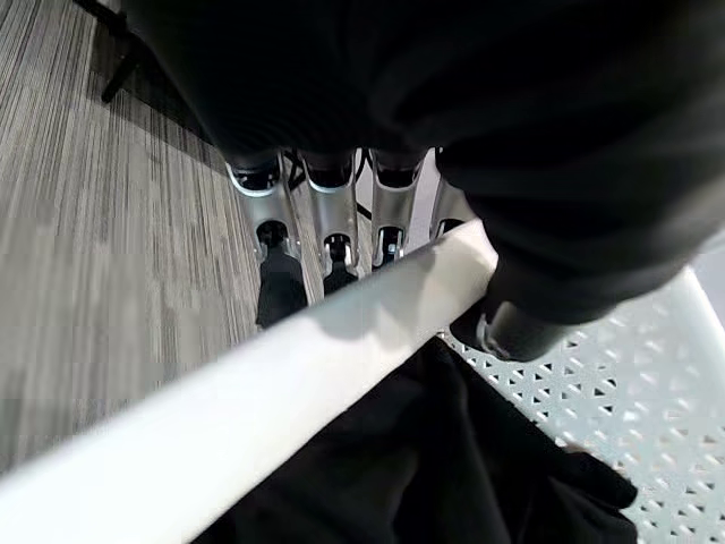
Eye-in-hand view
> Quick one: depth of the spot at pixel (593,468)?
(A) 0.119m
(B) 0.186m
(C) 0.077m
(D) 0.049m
B
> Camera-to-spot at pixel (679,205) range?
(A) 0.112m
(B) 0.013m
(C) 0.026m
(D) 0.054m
D
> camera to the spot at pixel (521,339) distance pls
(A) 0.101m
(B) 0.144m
A
